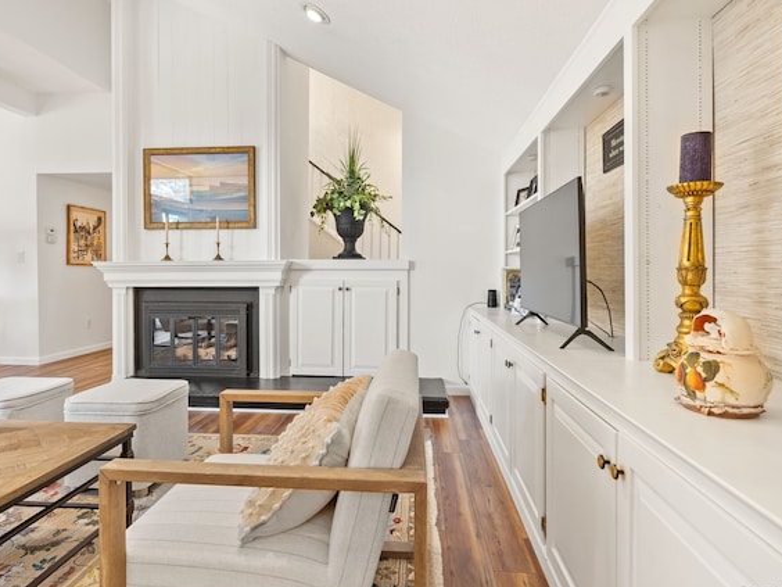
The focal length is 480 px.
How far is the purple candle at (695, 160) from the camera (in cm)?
126.4
